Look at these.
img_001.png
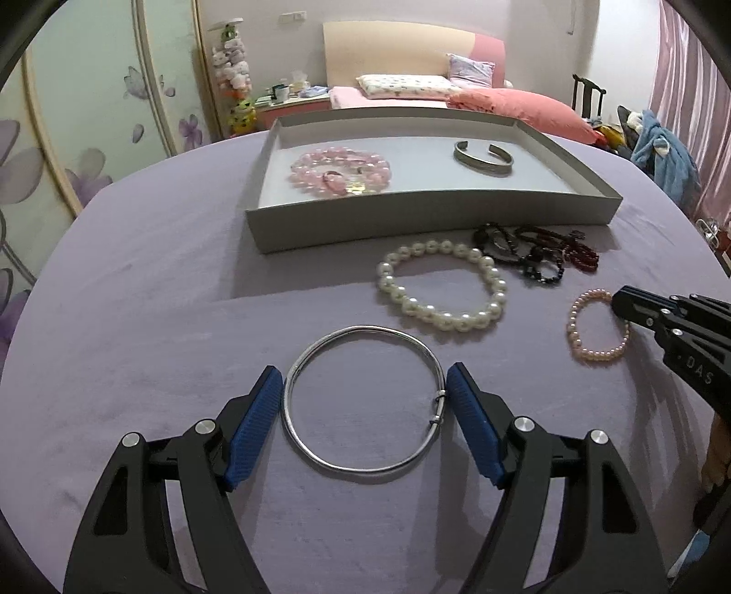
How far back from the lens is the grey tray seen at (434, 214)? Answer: 16.5 cm
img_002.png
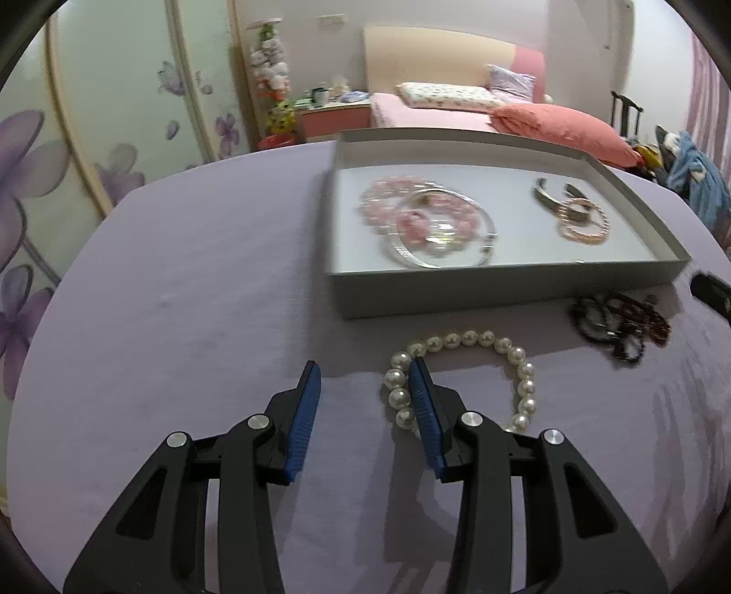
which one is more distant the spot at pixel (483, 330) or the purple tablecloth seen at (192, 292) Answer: The purple tablecloth seen at (192, 292)
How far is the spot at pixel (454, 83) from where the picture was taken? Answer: 154.9 cm
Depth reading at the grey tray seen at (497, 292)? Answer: 13.5 cm
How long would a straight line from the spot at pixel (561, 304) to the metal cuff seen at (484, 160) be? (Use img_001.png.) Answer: 19.0 cm
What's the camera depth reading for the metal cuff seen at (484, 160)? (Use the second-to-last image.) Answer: 25.7 cm
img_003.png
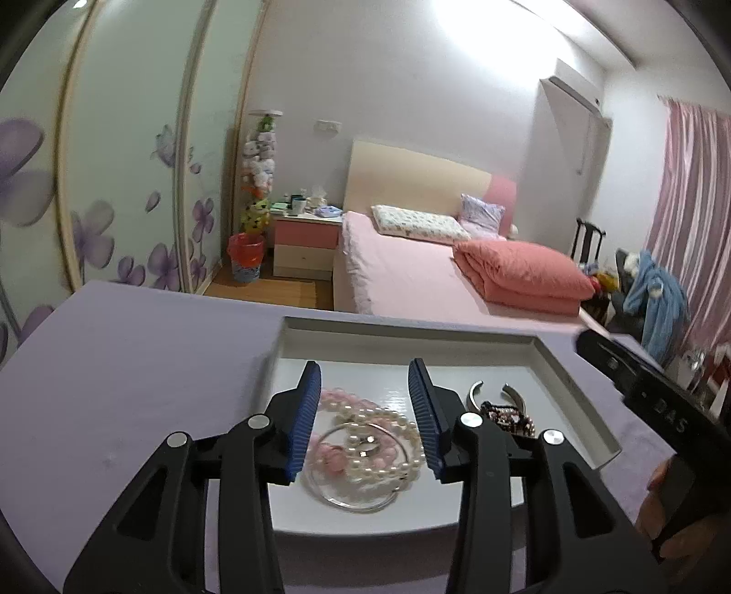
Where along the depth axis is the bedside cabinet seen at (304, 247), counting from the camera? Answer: 187.3 cm
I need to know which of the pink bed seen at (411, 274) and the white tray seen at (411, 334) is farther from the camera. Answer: The pink bed
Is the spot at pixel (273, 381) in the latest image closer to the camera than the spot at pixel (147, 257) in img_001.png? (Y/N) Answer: N
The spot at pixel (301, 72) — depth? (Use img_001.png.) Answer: 150.5 cm
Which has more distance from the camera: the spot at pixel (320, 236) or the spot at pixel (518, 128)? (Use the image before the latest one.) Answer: The spot at pixel (518, 128)
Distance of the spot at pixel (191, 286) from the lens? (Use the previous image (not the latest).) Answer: 17.2 cm
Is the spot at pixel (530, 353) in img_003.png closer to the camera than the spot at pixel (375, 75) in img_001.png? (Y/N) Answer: Y
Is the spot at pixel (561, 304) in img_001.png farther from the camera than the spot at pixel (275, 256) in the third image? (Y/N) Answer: N
